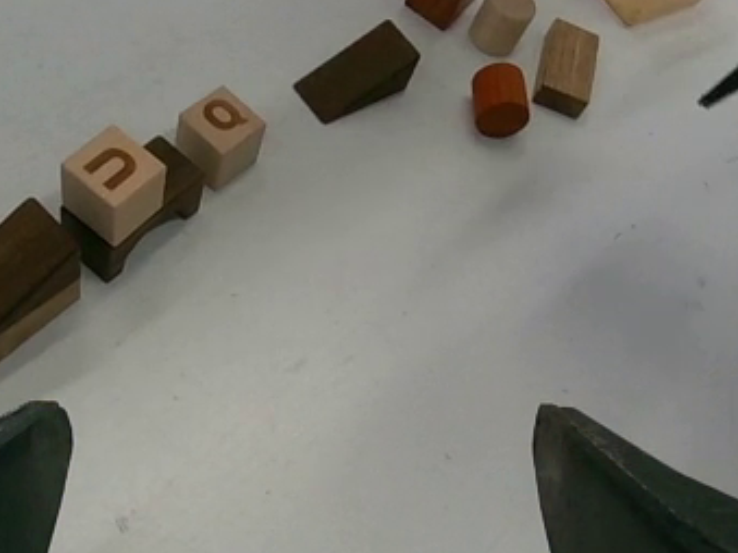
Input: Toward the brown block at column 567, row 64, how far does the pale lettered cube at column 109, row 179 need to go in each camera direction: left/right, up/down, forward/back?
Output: 9 inches to the right, 4 inches up and 6 inches forward.
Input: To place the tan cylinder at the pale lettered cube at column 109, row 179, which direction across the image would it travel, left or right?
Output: Left.
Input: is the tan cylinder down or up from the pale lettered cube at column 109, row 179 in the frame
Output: Up.
